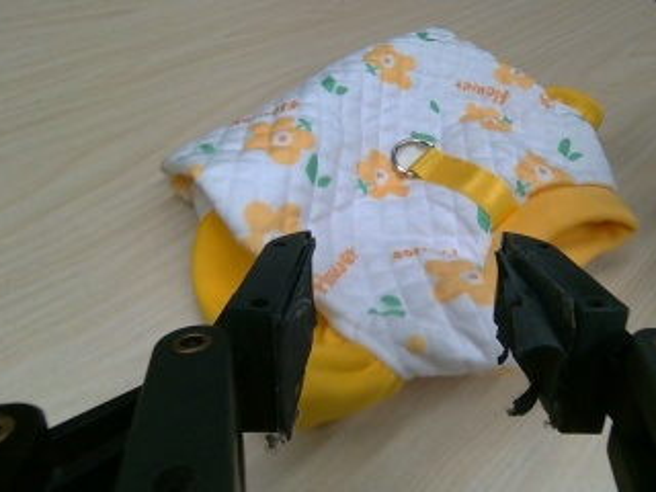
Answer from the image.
Give me the depth of the surface at <376, 345>.

Approximately 149 millimeters

i need the depth for the surface at <462, 253>

Approximately 183 millimeters

Give the pixel coordinates of the cloth.

<396, 206>

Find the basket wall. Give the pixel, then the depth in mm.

Not in frame

